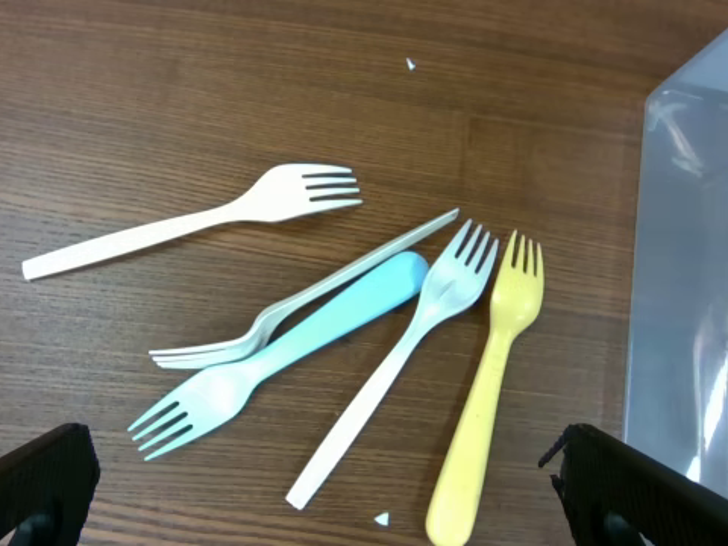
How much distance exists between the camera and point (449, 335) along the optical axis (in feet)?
0.83

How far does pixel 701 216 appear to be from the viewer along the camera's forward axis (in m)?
0.23

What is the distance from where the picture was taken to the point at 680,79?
277 mm

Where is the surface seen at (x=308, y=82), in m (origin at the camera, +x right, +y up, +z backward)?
(-0.031, 0.106, -0.271)

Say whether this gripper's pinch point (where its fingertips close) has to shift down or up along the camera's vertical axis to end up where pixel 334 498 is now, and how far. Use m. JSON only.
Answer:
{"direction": "down", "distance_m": 0.069}

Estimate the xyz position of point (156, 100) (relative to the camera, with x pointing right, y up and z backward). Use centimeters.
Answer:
(-11.0, 9.1, -25.4)

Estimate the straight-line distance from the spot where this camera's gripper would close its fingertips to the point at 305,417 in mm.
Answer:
141

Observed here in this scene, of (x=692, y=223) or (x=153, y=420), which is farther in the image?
(x=692, y=223)

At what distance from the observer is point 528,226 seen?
0.27 m

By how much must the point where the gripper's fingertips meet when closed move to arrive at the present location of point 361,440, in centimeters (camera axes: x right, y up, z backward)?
(0.6, -4.5, -13.8)

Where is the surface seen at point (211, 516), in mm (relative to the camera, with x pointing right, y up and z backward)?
(-68, -109, -214)

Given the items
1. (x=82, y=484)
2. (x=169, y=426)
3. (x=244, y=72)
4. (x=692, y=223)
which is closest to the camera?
(x=82, y=484)

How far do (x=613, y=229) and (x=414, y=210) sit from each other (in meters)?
0.11

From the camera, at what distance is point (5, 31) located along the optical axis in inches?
9.77

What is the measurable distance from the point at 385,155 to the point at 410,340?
3.97 inches

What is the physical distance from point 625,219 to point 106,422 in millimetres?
289

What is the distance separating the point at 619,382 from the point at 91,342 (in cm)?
26.3

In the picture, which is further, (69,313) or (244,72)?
(244,72)

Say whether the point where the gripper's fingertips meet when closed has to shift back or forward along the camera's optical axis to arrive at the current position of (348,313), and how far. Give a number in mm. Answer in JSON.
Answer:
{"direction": "forward", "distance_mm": 144}

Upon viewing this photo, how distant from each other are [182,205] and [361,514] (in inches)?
6.78

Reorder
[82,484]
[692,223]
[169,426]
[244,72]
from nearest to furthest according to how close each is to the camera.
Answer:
1. [82,484]
2. [169,426]
3. [692,223]
4. [244,72]

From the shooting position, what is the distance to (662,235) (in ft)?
0.86

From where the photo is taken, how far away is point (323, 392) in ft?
0.77

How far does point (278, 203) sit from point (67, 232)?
0.342ft

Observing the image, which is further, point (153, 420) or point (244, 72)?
point (244, 72)

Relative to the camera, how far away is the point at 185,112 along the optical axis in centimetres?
25.5

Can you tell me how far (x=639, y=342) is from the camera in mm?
265
